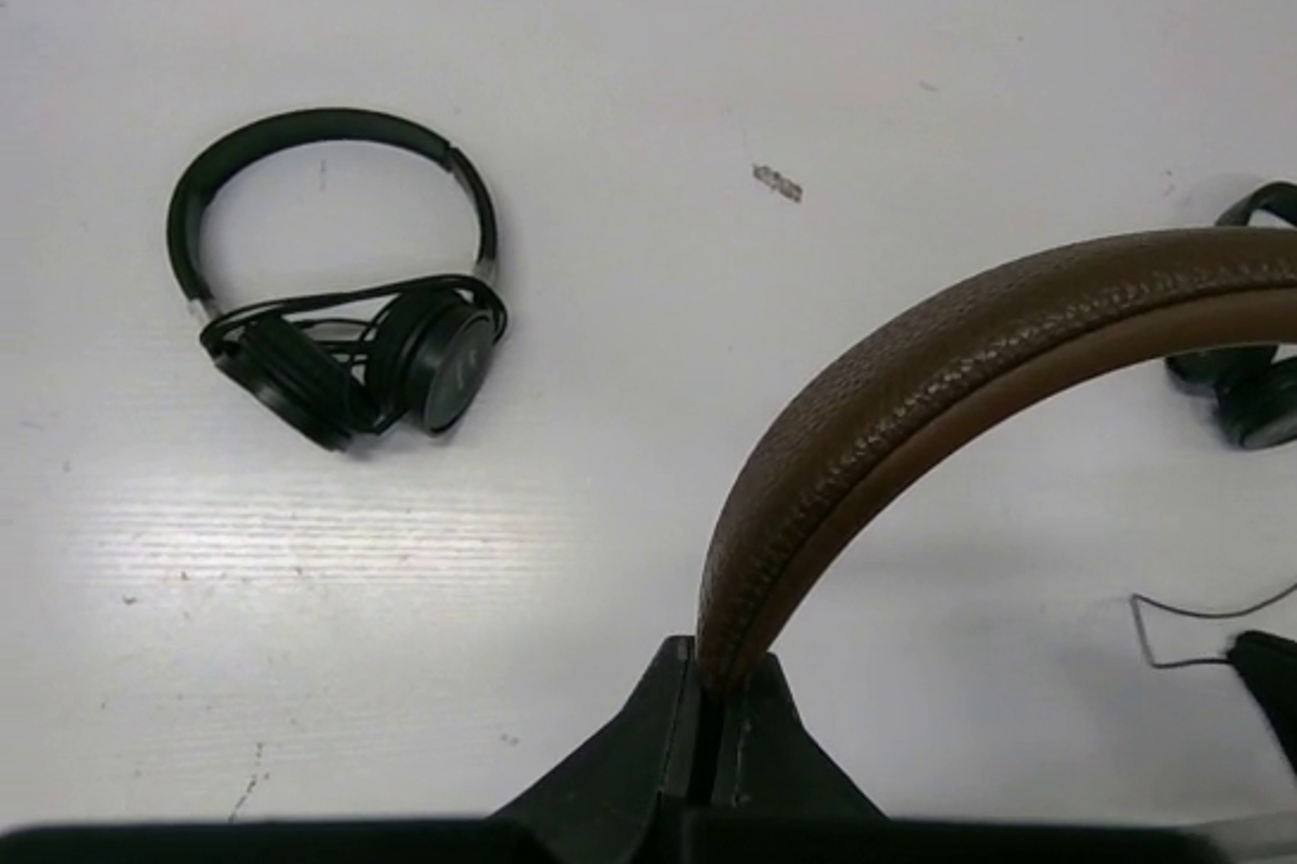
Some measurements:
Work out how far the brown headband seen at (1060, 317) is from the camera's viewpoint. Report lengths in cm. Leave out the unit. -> 10.6
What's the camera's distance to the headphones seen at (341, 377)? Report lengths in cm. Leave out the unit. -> 41.1
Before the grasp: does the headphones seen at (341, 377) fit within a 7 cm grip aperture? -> no
